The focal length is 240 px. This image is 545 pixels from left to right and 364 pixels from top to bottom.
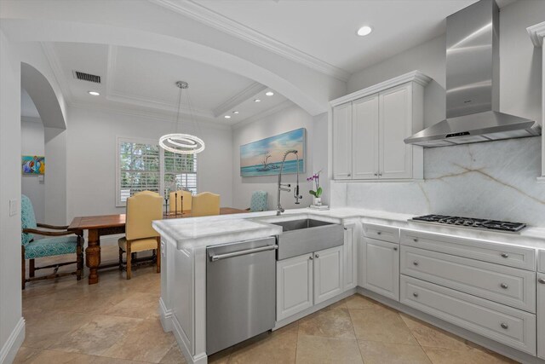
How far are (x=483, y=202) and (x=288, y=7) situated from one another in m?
2.54

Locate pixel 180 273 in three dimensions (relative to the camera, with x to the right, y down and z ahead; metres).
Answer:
(-0.67, 0.66, 1.77)

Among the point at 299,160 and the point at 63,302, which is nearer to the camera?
the point at 63,302

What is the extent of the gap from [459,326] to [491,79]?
204 cm

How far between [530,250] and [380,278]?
3.93 ft

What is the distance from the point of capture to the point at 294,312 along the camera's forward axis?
2078 mm

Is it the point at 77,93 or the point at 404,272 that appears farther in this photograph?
the point at 77,93

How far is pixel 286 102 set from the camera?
4715 mm

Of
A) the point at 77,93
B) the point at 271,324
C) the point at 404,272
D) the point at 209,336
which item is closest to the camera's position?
the point at 209,336

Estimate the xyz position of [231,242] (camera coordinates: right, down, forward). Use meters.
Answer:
(-0.29, 0.42, 1.71)

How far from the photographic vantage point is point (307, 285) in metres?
2.18

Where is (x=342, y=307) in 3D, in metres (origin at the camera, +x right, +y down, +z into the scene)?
(0.71, 1.27, 2.47)

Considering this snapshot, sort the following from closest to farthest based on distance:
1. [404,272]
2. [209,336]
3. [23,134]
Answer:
[209,336] → [404,272] → [23,134]

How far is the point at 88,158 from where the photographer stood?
4785 mm

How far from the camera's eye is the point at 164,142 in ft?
18.3

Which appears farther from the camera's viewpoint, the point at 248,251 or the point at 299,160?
the point at 299,160

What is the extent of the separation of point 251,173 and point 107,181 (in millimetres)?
2978

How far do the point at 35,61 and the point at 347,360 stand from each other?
3932 mm

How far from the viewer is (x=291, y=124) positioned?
471 cm

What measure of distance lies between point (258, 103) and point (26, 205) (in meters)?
3.75

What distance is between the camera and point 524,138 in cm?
205

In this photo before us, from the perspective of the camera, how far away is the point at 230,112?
525cm

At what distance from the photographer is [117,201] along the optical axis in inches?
199
